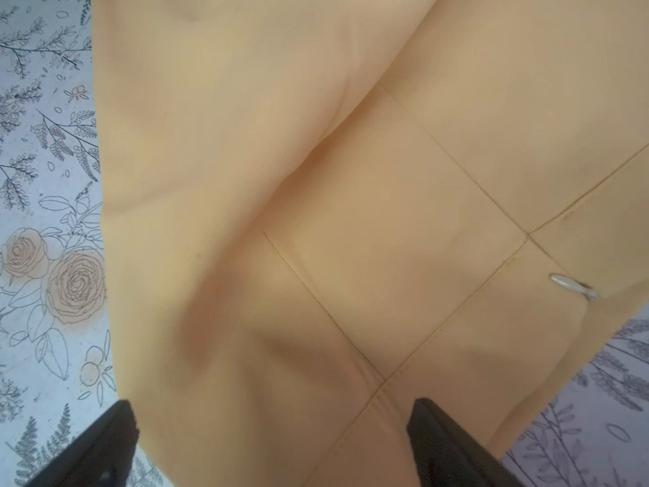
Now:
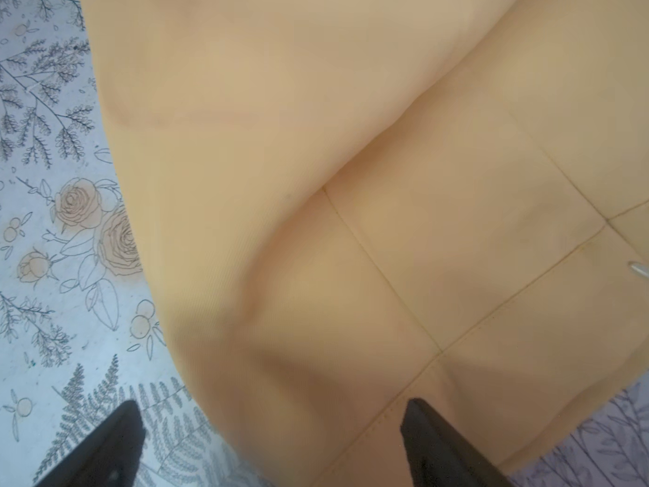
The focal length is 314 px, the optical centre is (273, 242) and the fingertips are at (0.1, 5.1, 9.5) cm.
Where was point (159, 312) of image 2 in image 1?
[112, 347]
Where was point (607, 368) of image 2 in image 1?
[537, 381]
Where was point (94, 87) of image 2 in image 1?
[36, 135]
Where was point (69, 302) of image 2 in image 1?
[19, 355]
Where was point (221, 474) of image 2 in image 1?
out of view
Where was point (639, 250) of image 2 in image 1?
[558, 262]
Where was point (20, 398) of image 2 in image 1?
out of view
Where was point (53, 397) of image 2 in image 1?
[7, 453]
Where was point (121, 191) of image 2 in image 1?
[66, 237]
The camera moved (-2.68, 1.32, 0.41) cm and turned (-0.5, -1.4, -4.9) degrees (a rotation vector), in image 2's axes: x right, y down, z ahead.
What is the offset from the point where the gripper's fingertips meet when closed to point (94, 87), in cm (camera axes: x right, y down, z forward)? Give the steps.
In image 1: (36, 135)
Lens distortion: small
Without the rotation = (36, 135) rotated by (0.5, 1.4, 4.9) degrees = (57, 115)
Disparity in x = 57 - 94 = -37 px
Pixels from centre = 57 - 273 = -216 px
Depth = (focal length * move right - pixels from centre * move ahead) / disparity = (314 * (-2.68) - (-216) * 0.41) / (-37) = (-841.52 - (-88.56)) / (-37) = -752.96 / (-37) = 20.4 cm
Right of the camera: about -11.7 cm
Down from the camera: about -9.4 cm
From the fingertips = (right, down, depth) - fingertips = (-11.7, -9.4, 20.4) - (0.1, 5.1, 9.5) = (-11.8, -14.5, 10.9) cm
Between the fingers? no
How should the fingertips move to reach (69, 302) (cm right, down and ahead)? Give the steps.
In image 1: (19, 355)
Lens distortion: small
Without the rotation = (19, 355) rotated by (0.5, 1.4, 4.9) degrees = (24, 328)
Disparity in x = 24 - 69 = -45 px
Pixels from centre = 24 - 273 = -249 px
Depth = (focal length * move right - pixels from centre * move ahead) / disparity = (314 * (-2.68) - (-249) * 0.41) / (-45) = (-841.52 - (-102.09)) / (-45) = -739.43 / (-45) = 16.4 cm
Right of the camera: about -10.6 cm
Down from the camera: about 2.9 cm
From the fingertips = (right, down, depth) - fingertips = (-10.6, 2.9, 16.4) - (0.1, 5.1, 9.5) = (-10.7, -2.2, 6.9) cm
Between the fingers? no
